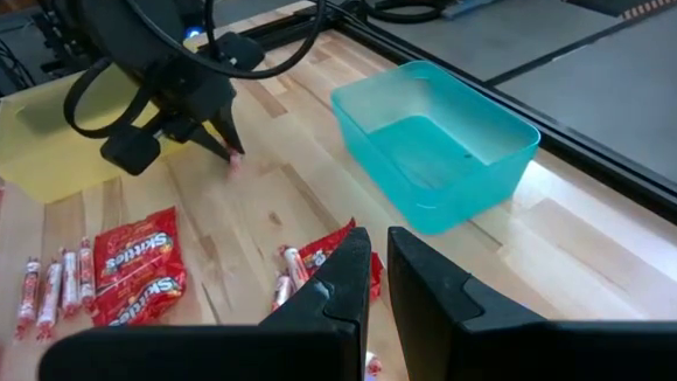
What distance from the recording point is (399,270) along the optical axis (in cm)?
9.3

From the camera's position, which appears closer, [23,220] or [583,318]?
[583,318]

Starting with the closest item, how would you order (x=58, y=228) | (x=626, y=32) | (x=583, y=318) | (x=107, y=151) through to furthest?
(x=583, y=318), (x=107, y=151), (x=58, y=228), (x=626, y=32)

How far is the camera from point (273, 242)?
1.168 ft

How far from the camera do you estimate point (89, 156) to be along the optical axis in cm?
42.6

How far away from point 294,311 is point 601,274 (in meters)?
0.312

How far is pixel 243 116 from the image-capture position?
52.0cm

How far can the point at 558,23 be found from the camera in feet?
8.224

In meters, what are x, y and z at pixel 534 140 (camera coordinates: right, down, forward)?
(0.165, -0.042, 0.314)

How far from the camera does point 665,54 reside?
6.815ft

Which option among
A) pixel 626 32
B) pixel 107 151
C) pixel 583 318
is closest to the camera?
pixel 583 318

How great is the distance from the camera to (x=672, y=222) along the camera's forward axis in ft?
1.012

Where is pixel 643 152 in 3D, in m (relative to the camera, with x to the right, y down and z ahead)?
(1.314, -0.163, 1.576)

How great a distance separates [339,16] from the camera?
0.681 meters

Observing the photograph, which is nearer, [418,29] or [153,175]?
[153,175]

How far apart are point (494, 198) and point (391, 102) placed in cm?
17.4

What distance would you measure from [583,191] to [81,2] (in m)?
0.428

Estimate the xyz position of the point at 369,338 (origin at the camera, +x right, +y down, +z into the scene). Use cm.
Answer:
(2.3, 10.8, 27.8)

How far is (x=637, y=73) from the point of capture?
199.1 centimetres

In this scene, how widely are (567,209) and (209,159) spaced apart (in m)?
0.386

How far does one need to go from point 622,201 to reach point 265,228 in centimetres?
33.0

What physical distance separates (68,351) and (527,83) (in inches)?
94.12

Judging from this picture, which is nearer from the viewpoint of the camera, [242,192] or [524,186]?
[524,186]
